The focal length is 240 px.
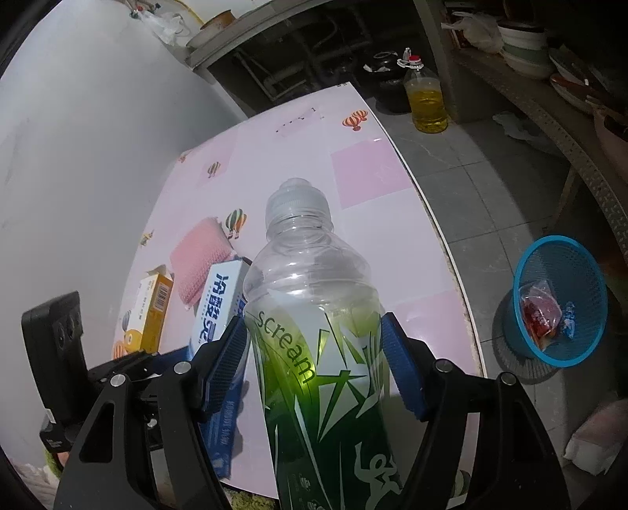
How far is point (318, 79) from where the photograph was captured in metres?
1.150

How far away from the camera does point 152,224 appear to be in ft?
1.588

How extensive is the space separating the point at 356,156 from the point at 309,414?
0.832 ft

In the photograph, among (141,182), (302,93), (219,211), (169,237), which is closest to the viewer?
(219,211)

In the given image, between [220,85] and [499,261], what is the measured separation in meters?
1.349

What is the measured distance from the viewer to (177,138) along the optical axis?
27.13 inches

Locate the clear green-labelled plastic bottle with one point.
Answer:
(314, 334)

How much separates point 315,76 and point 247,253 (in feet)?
4.594

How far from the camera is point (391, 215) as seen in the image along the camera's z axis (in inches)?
7.70

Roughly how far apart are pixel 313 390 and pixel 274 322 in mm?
30

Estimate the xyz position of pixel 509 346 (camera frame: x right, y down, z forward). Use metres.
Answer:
(0.478, 0.210, 0.409)

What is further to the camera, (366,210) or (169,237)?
(169,237)

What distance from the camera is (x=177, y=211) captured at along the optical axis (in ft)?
1.415

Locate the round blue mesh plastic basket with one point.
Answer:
(559, 302)

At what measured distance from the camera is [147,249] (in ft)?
1.416

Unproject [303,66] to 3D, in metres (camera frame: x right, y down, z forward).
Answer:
(-0.050, -1.176, 1.122)

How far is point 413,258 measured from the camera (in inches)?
6.68

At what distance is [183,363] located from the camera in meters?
0.074

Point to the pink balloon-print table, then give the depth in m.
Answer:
[369,173], 0.231 m

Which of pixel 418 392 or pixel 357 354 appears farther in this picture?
pixel 357 354
